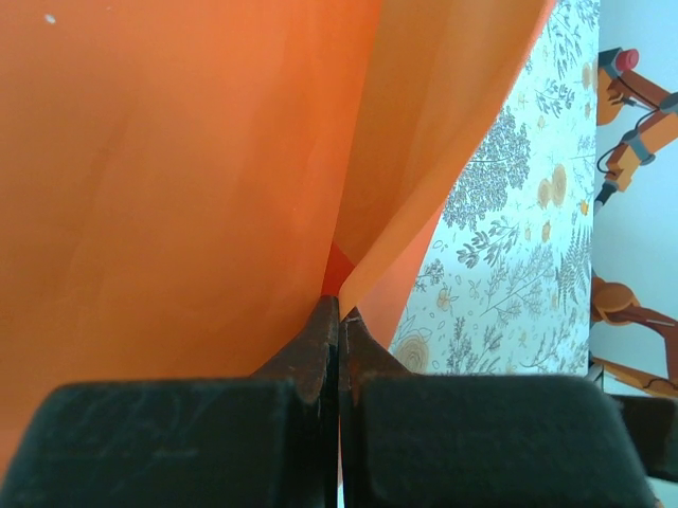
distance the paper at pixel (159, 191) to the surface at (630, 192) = 59.8 cm
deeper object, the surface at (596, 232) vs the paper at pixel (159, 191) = the surface at (596, 232)
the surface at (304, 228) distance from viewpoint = 19.2 cm
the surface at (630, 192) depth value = 53.8 cm
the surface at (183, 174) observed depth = 15.6 cm
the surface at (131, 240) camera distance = 14.7 cm
